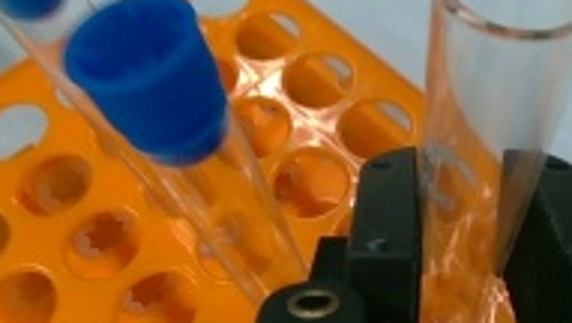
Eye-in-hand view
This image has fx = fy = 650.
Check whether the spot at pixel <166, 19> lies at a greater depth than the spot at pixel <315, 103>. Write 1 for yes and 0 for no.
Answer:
0
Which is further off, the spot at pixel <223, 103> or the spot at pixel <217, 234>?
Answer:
spot at pixel <217, 234>
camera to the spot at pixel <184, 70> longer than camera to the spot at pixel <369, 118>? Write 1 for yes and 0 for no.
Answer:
0
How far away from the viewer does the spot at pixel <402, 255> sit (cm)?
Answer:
7.2
